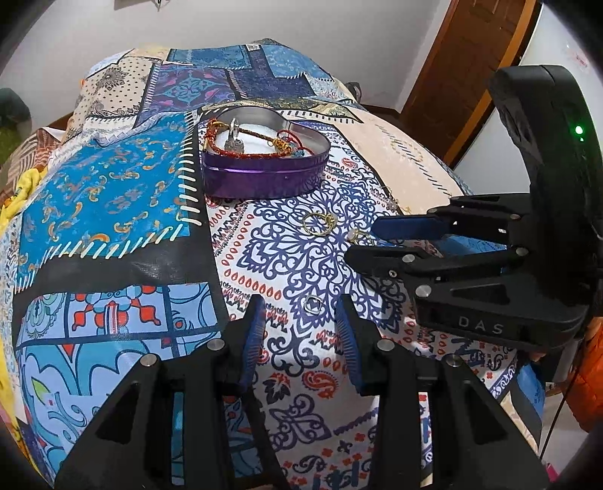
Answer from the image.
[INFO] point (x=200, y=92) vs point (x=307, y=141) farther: point (x=200, y=92)
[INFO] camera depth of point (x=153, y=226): 5.2 inches
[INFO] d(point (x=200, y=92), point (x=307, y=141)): 14.1 inches
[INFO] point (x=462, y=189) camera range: 11.1 inches
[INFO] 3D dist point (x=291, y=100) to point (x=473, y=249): 12.3 inches
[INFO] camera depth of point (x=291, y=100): 11.9 inches
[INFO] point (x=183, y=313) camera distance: 4.3 inches
